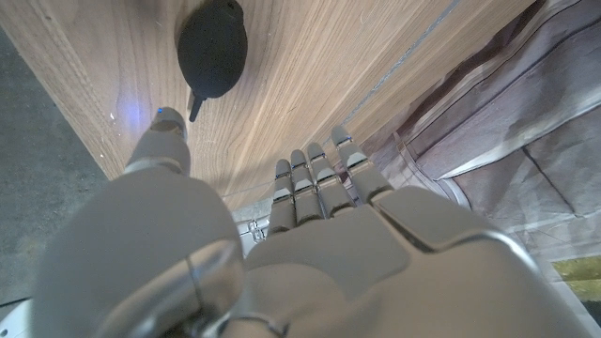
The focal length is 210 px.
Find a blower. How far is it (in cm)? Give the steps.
Position in the image: (213, 49)
Edge pixels: (179, 64), (246, 53)
Apparent span = sqrt((246 - 179)**2 + (64 - 53)**2) = 68 px
True span ~ 5.4 cm
Depth = focal length * true span / apparent span = 210 * 5.4 / 68 = 16.7 cm
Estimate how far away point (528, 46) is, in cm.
42.0
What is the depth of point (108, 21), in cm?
15.2
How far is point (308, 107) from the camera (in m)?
0.385
